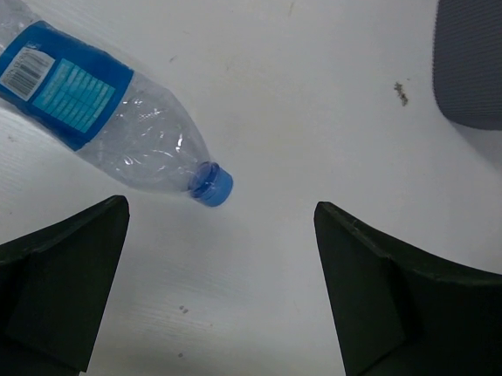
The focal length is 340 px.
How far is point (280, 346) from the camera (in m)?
0.34
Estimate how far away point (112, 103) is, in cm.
20.5
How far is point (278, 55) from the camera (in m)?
0.33
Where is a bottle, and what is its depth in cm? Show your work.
Position in the image: (123, 123)
Edge pixels: (52, 133), (108, 55)
Span in pixels = sqrt((108 - 52)^2 + (133 - 55)^2) = 96 px
Actual span: about 5.9 cm
Distance from the camera = focal length * actual span / span in pixels = 340 * 5.9 / 96 = 20.9 cm
